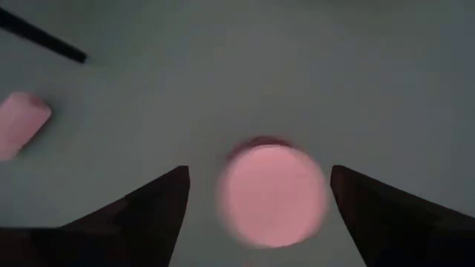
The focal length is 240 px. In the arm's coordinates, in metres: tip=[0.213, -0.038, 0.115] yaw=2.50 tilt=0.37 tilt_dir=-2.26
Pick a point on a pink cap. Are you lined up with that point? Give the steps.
Pink cap: pixel (274, 194)
Spot straight below the gripper: (257, 170)
Offset right in the picture ≈ 0.009 m
Offset up in the picture ≈ -0.014 m
Picture right, in the arm's axes = (cos(yaw), sin(yaw)) = (cos(2.50), sin(2.50)) = (-0.801, 0.598)
Picture up, in the arm's axes = (-sin(yaw), cos(yaw)) = (-0.598, -0.801)
Move = offset right · picture right + offset up · picture up = 0.009 · (-0.801, 0.598) + (-0.014) · (-0.598, -0.801) = (0.001, 0.017) m
Goal = tip + move = (0.213, -0.038) + (0.001, 0.017) = (0.214, -0.021) m
Distance to move = √(0.001² + 0.017²) = 0.017 m
Lined up (within 0.02 m)? 0.017 < 0.02, so yes
